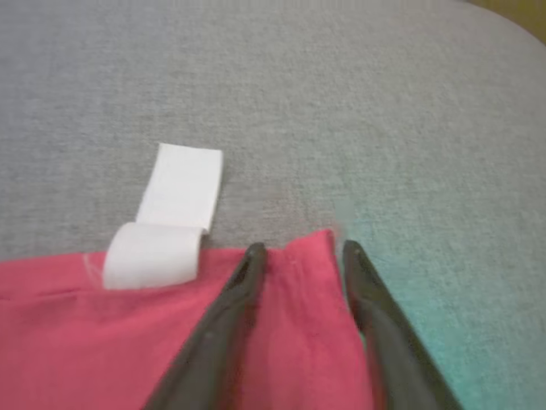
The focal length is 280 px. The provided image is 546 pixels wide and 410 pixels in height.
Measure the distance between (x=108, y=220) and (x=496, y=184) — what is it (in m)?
0.17

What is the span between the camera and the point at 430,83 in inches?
5.99

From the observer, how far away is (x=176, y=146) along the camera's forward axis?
11.8 cm

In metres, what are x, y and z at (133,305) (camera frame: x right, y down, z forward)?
(-0.045, 0.032, 0.092)

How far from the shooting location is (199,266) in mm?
99

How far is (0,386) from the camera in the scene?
0.08 meters

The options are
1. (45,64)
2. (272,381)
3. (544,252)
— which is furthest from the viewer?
(45,64)

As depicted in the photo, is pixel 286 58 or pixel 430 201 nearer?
pixel 430 201

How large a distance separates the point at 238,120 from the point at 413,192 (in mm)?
83

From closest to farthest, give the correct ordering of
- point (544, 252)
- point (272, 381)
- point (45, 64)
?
point (272, 381) < point (544, 252) < point (45, 64)

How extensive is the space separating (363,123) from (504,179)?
0.08 metres

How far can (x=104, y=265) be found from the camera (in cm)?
9.3

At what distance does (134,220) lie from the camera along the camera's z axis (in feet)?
0.34

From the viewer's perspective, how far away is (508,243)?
114 mm

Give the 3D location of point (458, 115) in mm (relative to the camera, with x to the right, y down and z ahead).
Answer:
(98, -48, 143)

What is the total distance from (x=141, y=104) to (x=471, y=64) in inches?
7.41

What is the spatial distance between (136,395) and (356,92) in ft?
0.50

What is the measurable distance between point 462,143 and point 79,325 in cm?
17.6

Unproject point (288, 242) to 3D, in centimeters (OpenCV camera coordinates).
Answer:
(0.6, 1.4, 10.5)

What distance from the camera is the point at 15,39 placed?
0.469 feet

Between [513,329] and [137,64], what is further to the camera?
[137,64]

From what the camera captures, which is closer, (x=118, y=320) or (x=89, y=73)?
(x=118, y=320)

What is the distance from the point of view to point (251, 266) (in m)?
0.09
